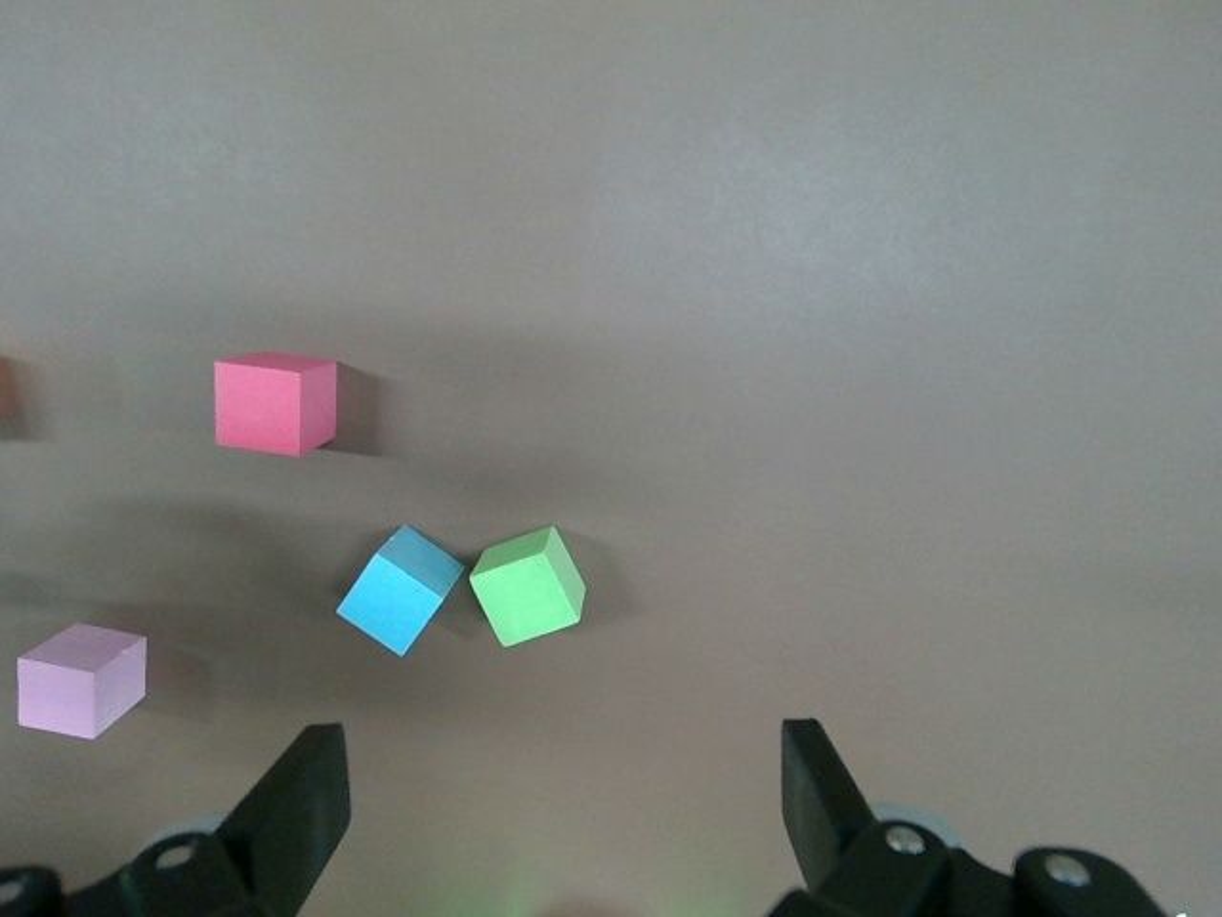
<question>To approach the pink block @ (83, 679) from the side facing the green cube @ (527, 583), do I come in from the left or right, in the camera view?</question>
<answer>Right.</answer>
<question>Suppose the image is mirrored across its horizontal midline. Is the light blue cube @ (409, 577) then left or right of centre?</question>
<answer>Left.</answer>
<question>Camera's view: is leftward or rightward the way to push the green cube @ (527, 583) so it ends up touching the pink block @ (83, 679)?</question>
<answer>Leftward.</answer>
